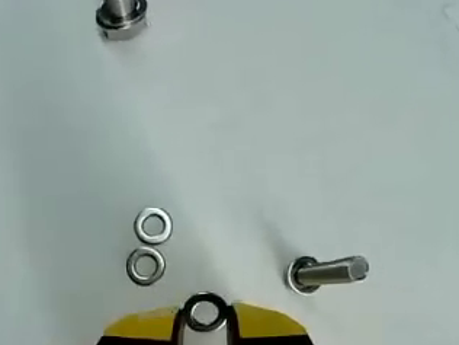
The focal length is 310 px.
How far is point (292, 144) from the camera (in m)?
0.173
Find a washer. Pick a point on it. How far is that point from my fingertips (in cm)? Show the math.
Where the fingertips would meet: at (216, 297), depth ≈ 12.8 cm
Washer: at (141, 252), depth ≈ 15.1 cm
Ahead = object depth − fingertip depth = 15.1 − 12.8 = 2.3 cm
Right of the fingertips ≈ -3.6 cm
Down from the fingertips ≈ -1.5 cm
Distance = √(ahead² + right² + down²) = √(2.3² + (-3.6)² + (-1.5)²) = 4.5 cm
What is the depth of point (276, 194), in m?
0.163
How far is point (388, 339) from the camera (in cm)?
13.2
